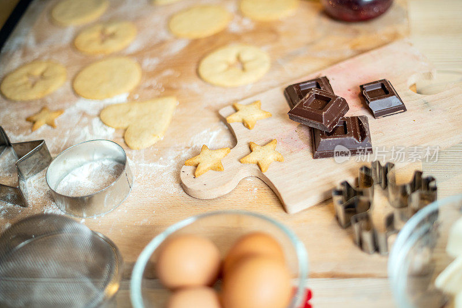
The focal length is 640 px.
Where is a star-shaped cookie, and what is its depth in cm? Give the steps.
Position in the image: (208, 160)
Opposite edges: (186, 165), (230, 150)
Size in pixels = √((230 − 186)² + (165 − 150)²) = 46 px
True size ≈ 4.4 cm
Distance from the camera = focal length × true size / size in pixels = 640 × 4.4 / 46 = 61.2 cm
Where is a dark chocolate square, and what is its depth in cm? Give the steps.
Position in the image: (319, 110)
Opposite edges: (287, 113), (348, 107)
Size in pixels = √((348 − 287)² + (113 − 107)²) = 61 px
True size ≈ 5.7 cm
Distance from the camera = focal length × true size / size in pixels = 640 × 5.7 / 61 = 59.8 cm
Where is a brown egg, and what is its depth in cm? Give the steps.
Position in the image: (188, 262)
Opposite edges: (156, 266), (219, 258)
Size in pixels = √((219 − 156)² + (266 − 258)²) = 64 px
True size ≈ 4.8 cm
Distance from the camera = focal length × true size / size in pixels = 640 × 4.8 / 64 = 48.0 cm
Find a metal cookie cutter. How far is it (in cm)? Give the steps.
Position in the image: (364, 200)
Opposite edges: (339, 222), (433, 178)
Size in pixels = √((433 − 339)² + (222 − 178)²) = 104 px
True size ≈ 8.9 cm
Distance from the camera = focal length × true size / size in pixels = 640 × 8.9 / 104 = 54.8 cm
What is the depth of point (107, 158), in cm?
63.4
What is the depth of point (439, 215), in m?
0.50
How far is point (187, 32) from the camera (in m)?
0.79
